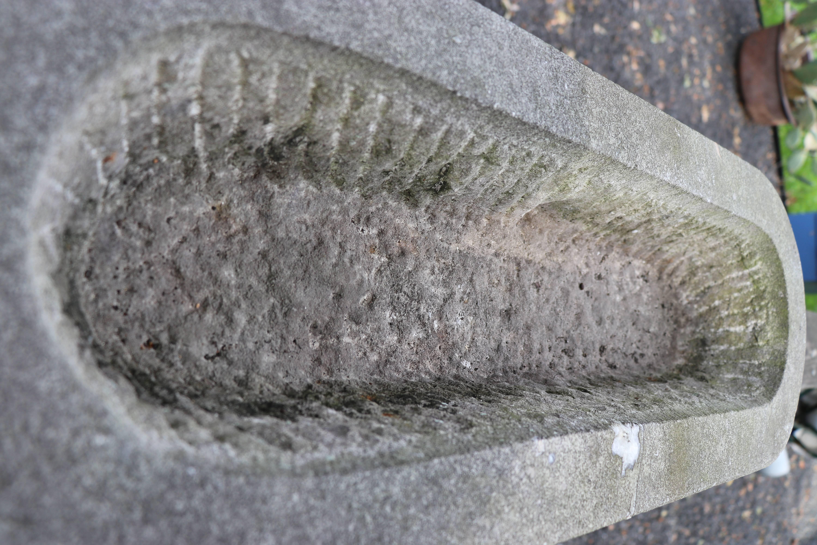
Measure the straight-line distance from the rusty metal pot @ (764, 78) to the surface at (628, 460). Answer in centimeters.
Around 126 cm
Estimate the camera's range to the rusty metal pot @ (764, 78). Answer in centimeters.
Around 175 cm
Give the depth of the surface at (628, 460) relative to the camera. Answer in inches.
Around 39 in
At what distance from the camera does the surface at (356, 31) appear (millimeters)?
Around 804 mm
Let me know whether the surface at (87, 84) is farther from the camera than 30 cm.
Yes
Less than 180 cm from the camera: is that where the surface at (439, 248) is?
Yes
